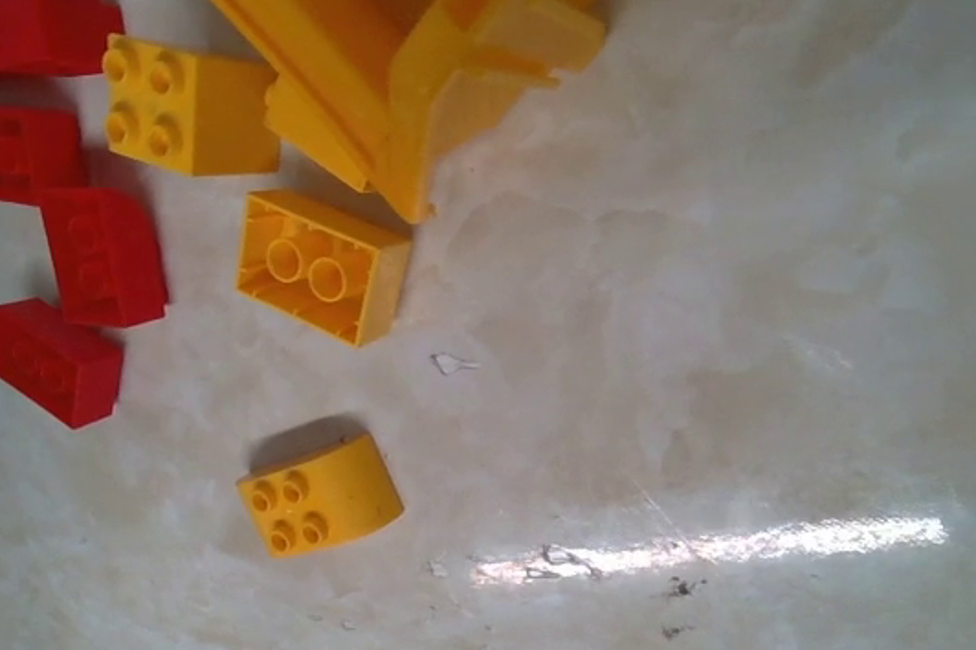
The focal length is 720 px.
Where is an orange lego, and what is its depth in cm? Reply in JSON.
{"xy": [323, 500], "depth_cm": 25.0}
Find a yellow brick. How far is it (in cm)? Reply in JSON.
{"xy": [186, 114], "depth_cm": 19.5}
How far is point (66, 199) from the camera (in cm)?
24.6
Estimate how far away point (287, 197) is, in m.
0.221
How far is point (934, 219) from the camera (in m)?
0.166
